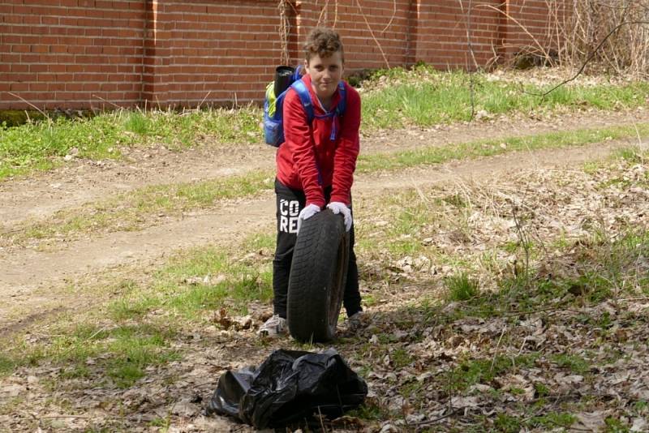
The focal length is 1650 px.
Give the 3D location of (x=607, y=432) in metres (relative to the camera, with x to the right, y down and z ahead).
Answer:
(1.21, 0.92, 7.02)

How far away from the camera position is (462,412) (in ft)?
25.5

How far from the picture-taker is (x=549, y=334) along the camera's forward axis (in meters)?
9.13

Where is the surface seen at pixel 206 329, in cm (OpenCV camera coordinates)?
(-76, 73, 1060)

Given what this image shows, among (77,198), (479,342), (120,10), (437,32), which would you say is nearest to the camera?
(479,342)

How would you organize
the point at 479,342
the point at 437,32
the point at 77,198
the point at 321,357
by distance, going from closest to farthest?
the point at 321,357 → the point at 479,342 → the point at 77,198 → the point at 437,32

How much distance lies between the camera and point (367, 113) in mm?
23876

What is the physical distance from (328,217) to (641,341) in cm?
186

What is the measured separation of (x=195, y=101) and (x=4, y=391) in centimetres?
1458

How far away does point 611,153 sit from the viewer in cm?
1900

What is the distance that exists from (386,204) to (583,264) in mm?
5127

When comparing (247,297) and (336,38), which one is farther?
(247,297)

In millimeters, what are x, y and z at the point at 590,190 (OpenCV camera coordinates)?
(2548, -245, 15791)

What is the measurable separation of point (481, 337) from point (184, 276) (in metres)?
3.72

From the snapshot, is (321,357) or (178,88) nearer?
(321,357)

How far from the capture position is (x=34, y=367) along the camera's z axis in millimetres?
9419

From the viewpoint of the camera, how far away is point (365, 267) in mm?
12696

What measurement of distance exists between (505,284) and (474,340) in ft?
5.34

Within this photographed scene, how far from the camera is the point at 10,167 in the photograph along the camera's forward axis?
17999 mm

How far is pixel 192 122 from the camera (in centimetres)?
2161

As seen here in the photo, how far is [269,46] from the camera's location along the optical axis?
81.0 feet

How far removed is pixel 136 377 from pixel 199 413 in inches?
41.7

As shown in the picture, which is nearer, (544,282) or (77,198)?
(544,282)
